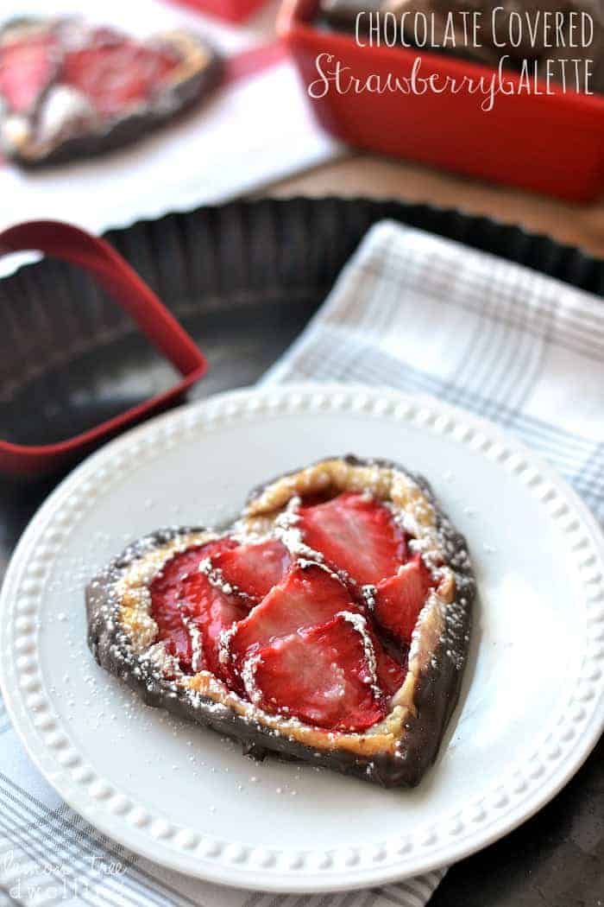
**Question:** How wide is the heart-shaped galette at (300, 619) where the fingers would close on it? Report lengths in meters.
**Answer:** 0.100m

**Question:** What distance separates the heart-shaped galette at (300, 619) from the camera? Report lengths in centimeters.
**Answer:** 39.4cm

